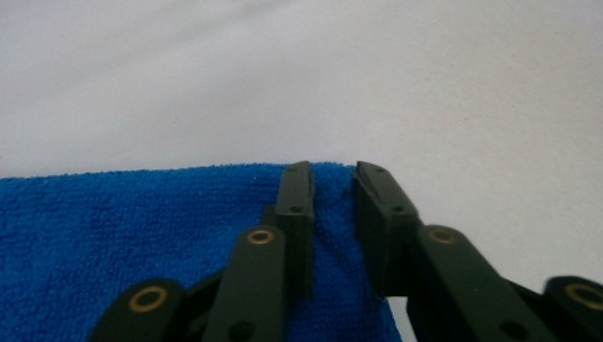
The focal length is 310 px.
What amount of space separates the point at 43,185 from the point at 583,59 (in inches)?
9.68

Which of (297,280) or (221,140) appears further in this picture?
(221,140)

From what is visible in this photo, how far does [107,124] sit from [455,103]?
151 millimetres

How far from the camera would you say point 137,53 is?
141 mm

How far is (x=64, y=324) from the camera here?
74 mm

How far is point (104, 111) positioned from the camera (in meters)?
0.125

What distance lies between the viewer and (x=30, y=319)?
0.074 metres

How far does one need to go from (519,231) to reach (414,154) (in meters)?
0.047

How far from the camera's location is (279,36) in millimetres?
153

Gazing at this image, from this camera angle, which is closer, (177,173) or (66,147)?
(177,173)

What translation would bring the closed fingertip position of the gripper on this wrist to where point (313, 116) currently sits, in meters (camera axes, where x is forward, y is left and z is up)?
(0.019, 0.005, 0.030)

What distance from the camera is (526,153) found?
132 mm

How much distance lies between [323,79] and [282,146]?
0.136 feet

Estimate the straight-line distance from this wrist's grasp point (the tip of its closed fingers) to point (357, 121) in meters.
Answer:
0.037

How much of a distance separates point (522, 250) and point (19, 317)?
154 millimetres

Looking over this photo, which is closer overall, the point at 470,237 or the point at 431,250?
the point at 431,250

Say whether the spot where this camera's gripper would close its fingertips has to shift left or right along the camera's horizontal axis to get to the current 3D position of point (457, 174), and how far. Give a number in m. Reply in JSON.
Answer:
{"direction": "right", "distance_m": 0.053}

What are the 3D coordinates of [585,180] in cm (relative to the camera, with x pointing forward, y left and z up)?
(12.7, -11.9, -0.4)

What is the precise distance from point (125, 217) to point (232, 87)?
73 millimetres

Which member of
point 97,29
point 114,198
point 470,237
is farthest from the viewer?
point 97,29

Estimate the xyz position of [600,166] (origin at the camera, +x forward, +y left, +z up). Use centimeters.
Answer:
(13.2, -12.9, 0.2)

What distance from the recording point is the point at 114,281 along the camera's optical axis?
0.263ft

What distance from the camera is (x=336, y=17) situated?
163 millimetres

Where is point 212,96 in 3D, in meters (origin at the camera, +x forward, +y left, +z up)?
(0.133, 0.038, 0.032)

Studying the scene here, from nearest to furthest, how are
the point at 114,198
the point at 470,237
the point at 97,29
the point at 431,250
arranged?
1. the point at 431,250
2. the point at 114,198
3. the point at 470,237
4. the point at 97,29

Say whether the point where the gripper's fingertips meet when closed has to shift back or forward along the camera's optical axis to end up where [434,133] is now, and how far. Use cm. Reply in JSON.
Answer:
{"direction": "forward", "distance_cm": 2.0}

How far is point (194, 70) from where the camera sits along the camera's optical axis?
0.138 metres
